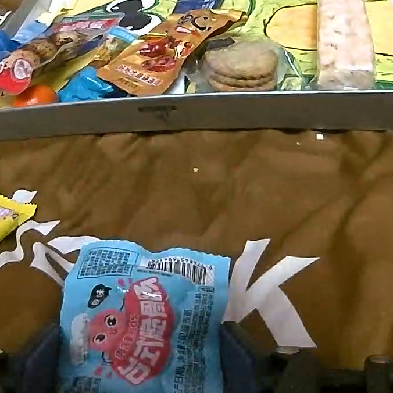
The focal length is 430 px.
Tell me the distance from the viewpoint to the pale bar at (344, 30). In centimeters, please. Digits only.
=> 25.8
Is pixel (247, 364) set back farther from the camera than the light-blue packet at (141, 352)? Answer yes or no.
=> No.
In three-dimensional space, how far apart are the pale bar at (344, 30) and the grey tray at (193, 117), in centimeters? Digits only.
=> 11.7
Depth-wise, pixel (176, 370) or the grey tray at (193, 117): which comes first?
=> pixel (176, 370)
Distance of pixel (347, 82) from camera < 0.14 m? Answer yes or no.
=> No.
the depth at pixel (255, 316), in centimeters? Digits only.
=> 16.3
